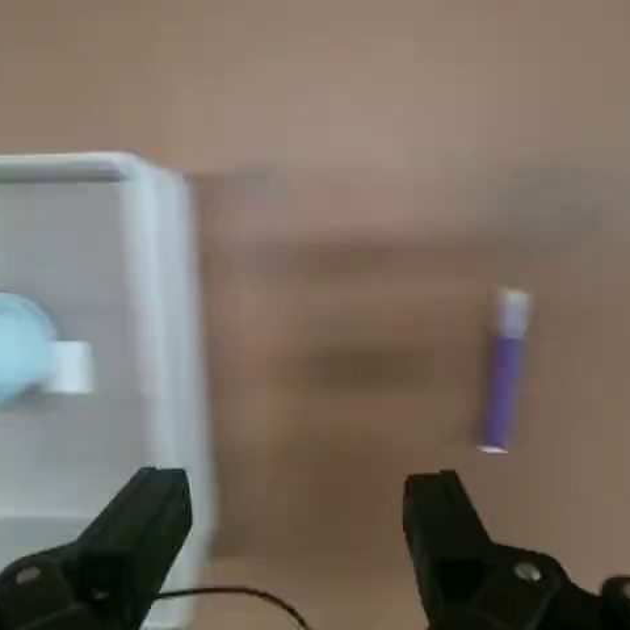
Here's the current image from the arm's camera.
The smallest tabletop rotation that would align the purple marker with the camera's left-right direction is 88 degrees.
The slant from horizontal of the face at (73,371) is 1 degree.
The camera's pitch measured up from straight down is 15 degrees.
